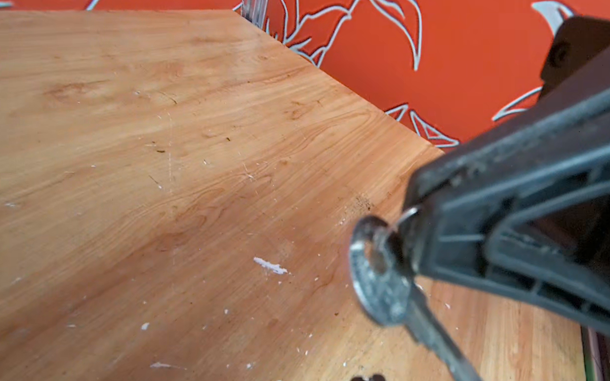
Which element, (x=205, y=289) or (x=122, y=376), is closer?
(x=122, y=376)

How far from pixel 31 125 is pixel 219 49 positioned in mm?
280

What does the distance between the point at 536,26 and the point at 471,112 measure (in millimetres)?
151

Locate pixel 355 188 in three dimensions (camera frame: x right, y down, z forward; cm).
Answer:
(6.3, -0.2, 38.8)

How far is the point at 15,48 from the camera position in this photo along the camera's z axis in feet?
1.30

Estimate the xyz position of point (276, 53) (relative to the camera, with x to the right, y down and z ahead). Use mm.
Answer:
(-42, -222, 604)

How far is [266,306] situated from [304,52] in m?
0.58

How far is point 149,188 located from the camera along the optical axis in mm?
308

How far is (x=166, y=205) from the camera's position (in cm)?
30.0

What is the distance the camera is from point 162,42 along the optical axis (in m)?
0.50

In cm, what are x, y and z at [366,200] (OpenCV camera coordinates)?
(7.4, 1.1, 37.9)

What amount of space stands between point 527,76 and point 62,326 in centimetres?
61.3

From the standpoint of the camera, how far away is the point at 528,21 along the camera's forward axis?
0.46 metres

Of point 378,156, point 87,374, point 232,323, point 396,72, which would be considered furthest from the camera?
point 396,72

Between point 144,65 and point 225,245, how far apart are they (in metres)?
0.27

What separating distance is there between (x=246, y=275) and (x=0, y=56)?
32.0cm

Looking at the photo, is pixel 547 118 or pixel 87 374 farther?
pixel 87 374

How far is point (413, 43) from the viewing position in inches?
22.71

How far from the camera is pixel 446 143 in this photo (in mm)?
604

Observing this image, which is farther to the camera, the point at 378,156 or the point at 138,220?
the point at 378,156

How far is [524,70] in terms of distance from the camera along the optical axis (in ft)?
1.59

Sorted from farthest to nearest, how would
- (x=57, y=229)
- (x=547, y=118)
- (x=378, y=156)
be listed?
1. (x=378, y=156)
2. (x=57, y=229)
3. (x=547, y=118)

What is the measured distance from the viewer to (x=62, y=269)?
0.24m
